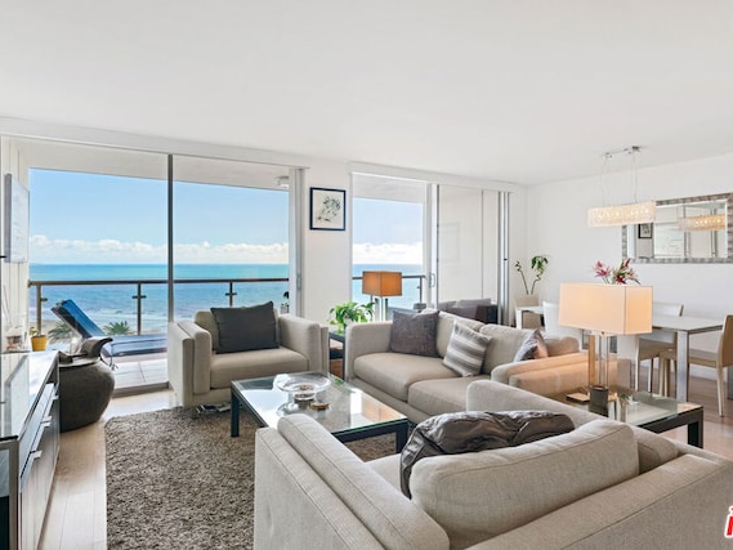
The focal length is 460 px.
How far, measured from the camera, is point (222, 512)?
2.18 meters

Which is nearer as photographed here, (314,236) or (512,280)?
(314,236)

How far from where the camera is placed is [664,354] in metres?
4.03

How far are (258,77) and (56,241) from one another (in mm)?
3199

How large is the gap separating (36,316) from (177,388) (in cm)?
230

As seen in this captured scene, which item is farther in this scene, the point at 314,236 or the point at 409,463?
the point at 314,236

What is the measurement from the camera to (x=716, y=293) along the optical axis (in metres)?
4.77

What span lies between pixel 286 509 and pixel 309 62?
2315mm

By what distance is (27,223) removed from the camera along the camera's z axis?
4210mm

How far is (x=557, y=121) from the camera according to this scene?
367 cm

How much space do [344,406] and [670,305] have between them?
12.2ft

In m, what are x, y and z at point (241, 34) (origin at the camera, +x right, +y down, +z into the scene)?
(-0.63, -1.21, 2.32)

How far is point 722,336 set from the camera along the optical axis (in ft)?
11.9

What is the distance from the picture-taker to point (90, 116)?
362 centimetres

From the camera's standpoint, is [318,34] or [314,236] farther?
[314,236]

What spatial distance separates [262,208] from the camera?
17.2 ft

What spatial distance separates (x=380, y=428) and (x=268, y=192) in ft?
11.6

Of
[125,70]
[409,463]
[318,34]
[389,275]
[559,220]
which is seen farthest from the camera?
[559,220]

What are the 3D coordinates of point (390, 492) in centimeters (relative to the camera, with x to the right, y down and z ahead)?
(6, 49, 102)

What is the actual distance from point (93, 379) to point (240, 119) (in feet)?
7.32

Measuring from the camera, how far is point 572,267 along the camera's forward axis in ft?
20.5

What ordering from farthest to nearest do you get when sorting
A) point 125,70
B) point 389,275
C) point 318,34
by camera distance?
point 389,275 → point 125,70 → point 318,34

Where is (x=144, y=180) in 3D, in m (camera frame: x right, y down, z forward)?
(-2.21, -0.94, 4.62)
